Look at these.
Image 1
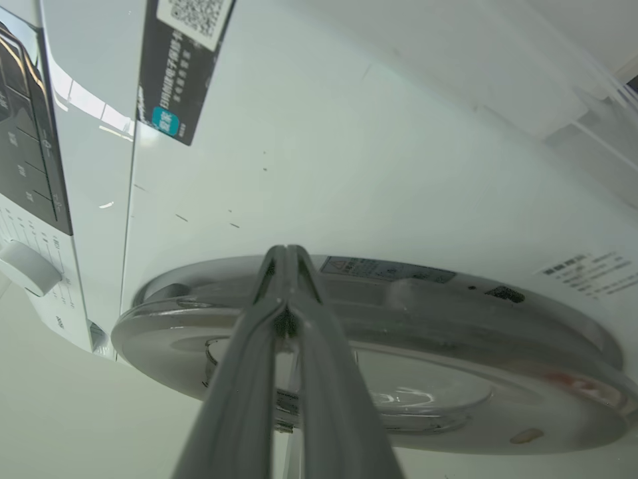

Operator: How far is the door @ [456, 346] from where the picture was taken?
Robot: 17.6 centimetres
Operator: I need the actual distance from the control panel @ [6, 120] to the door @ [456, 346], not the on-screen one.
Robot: 27.3 centimetres
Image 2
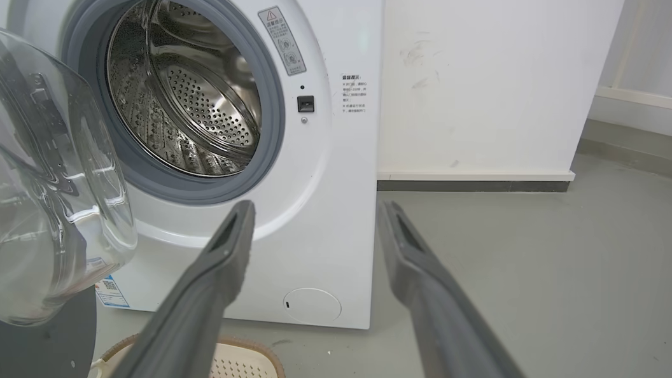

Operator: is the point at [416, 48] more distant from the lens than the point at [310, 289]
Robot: yes
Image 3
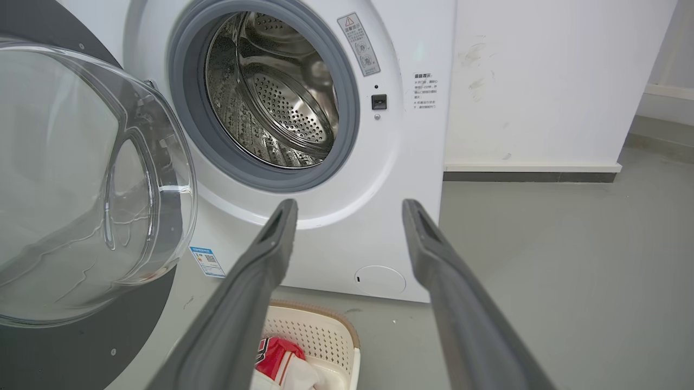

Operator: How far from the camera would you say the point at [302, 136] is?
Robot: 84.8 centimetres
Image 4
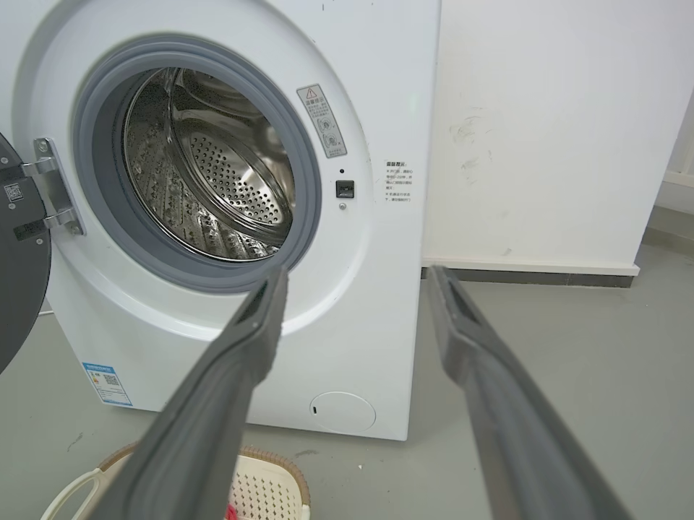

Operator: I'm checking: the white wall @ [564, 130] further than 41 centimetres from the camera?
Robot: yes
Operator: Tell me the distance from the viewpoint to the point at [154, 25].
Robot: 38.0 centimetres
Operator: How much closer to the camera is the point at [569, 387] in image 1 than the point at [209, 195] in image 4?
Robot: 61.2 centimetres
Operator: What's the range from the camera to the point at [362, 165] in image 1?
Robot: 14.2 centimetres
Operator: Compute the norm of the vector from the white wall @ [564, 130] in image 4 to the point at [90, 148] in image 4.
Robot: 98.9 centimetres
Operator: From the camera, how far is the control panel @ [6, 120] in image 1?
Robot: 16.0 centimetres
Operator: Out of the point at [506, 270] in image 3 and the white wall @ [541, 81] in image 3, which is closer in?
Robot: the point at [506, 270] in image 3
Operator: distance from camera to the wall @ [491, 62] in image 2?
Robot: 91.3 centimetres
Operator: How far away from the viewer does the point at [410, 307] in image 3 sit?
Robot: 64.1 centimetres
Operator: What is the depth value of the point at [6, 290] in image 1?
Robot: 101.3 centimetres
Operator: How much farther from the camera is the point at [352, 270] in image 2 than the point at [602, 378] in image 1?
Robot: 35.5 centimetres
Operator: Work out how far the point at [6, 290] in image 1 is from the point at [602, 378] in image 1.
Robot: 150.2 centimetres
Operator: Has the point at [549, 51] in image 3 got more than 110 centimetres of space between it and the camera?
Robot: no
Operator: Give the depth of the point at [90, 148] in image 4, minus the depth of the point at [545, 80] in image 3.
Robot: -34.1 centimetres
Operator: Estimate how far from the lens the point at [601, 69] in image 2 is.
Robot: 90.2 centimetres
